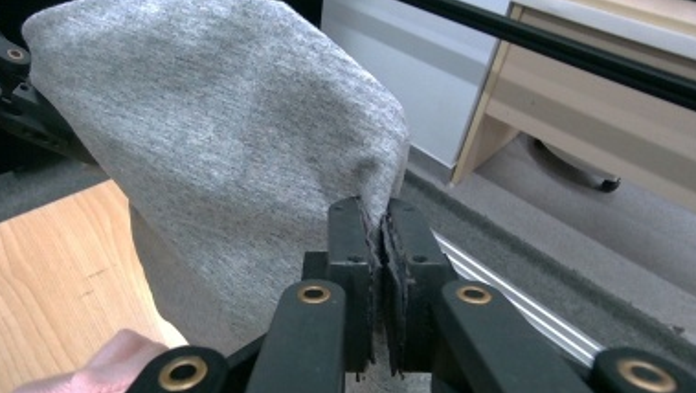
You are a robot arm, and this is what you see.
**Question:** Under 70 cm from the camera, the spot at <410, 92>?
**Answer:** no

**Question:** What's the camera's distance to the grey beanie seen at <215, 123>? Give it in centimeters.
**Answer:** about 12 cm

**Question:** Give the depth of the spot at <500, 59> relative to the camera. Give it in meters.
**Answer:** about 1.26 m

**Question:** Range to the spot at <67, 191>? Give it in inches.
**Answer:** about 52 in

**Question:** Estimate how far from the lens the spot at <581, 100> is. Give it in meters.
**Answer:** about 1.16 m

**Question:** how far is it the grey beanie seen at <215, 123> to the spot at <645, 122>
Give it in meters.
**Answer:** about 1.28 m

